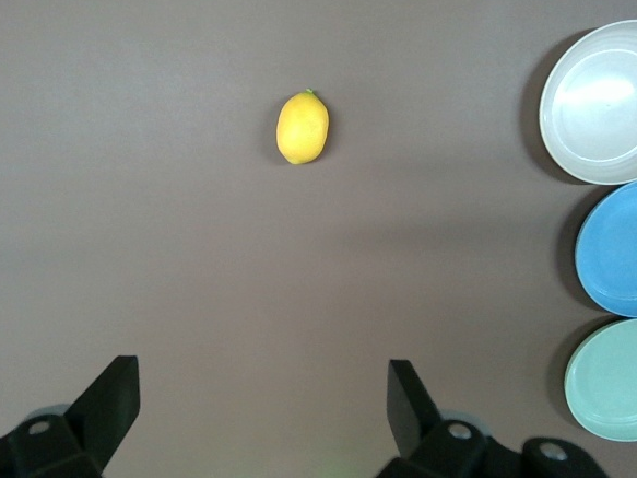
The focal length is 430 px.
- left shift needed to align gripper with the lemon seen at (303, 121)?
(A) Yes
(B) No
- B
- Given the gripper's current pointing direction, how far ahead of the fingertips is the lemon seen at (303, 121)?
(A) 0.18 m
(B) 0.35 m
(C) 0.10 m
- B
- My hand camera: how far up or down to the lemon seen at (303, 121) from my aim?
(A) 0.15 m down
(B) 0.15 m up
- B
